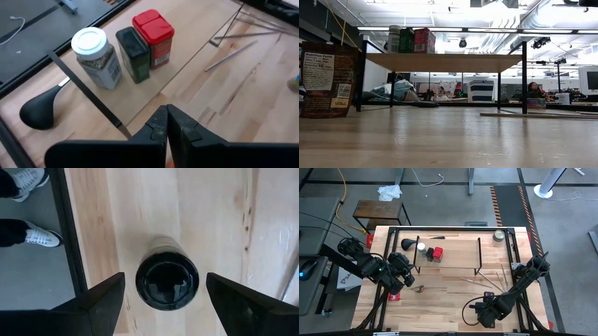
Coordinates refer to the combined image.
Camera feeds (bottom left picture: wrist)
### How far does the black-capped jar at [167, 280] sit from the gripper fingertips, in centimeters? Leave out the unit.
0.6

